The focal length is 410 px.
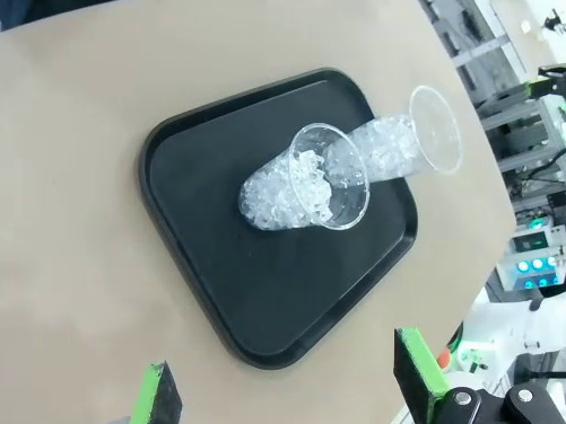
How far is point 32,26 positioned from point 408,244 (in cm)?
51.4

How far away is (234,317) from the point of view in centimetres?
38.0

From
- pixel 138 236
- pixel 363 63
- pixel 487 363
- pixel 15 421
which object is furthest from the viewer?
pixel 487 363

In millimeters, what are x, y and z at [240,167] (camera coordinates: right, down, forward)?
(-44, -46, 419)

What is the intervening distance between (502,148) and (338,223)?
8.174 feet

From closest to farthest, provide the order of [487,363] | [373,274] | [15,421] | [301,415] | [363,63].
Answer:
1. [15,421]
2. [301,415]
3. [373,274]
4. [363,63]
5. [487,363]

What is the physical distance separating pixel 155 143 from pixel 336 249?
0.772 ft

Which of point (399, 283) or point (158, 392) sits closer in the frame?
point (158, 392)

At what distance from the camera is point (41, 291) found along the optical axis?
283 mm

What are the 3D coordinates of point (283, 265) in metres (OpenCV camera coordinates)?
(0.000, 0.056, 0.424)

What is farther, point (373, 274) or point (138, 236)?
point (373, 274)

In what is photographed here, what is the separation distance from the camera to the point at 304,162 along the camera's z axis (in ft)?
1.187

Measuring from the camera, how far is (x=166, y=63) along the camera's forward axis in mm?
393

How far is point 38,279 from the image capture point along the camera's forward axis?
0.284m

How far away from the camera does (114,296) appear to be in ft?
1.046

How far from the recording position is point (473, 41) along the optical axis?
308.5 cm

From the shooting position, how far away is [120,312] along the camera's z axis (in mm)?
318

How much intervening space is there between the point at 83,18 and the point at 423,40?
2.023 feet

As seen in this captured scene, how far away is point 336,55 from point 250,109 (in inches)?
7.50

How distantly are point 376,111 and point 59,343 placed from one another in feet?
1.640

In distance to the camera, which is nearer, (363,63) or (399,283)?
(399,283)

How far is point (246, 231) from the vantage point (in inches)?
16.07

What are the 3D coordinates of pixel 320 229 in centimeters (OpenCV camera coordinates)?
(4.2, 2.0, 46.4)
